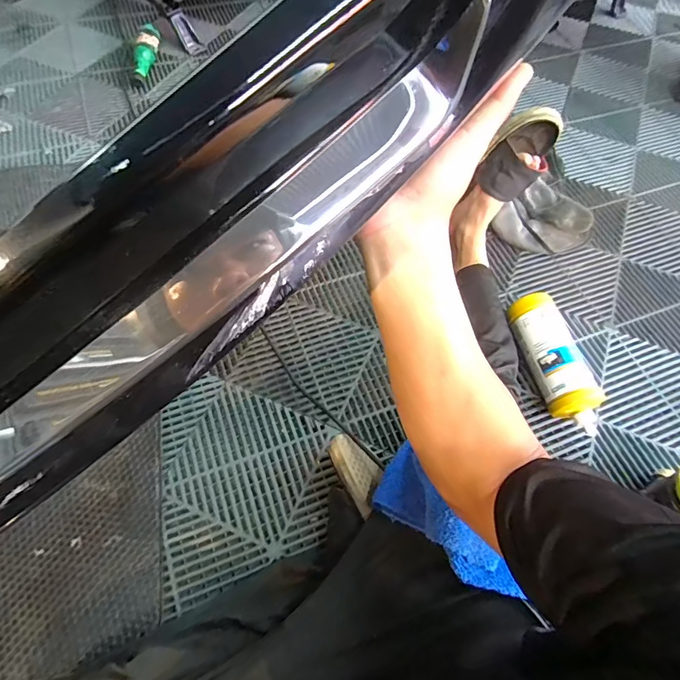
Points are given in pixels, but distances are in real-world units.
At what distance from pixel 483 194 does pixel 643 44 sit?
1014mm

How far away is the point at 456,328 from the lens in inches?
12.97

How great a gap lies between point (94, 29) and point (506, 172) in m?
1.230

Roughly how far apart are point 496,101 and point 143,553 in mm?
664

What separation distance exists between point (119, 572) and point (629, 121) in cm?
143.7

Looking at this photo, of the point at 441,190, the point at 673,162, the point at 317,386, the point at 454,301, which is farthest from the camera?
the point at 673,162

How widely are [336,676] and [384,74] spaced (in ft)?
1.697

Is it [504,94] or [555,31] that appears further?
[555,31]

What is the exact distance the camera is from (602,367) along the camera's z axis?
2.656 feet

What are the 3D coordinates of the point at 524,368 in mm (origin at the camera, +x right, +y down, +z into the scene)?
(322, 50, 793)

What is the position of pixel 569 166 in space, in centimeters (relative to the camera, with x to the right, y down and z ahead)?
(54.2, -41.0, 107.3)

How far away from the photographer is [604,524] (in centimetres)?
27.3

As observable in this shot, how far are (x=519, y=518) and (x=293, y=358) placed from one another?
1.721 feet

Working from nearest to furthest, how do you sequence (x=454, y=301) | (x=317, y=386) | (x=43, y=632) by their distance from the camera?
1. (x=454, y=301)
2. (x=43, y=632)
3. (x=317, y=386)

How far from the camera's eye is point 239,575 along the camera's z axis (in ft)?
2.046

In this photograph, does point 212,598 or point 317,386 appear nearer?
point 212,598

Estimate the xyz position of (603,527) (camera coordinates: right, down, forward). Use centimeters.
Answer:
(15.8, 11.2, 27.2)

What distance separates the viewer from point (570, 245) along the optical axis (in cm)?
93.5

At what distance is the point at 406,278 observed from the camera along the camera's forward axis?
0.303 m

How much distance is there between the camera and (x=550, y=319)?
758 millimetres

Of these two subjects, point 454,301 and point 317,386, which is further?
point 317,386

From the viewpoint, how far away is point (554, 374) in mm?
716

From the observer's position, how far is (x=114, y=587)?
592mm
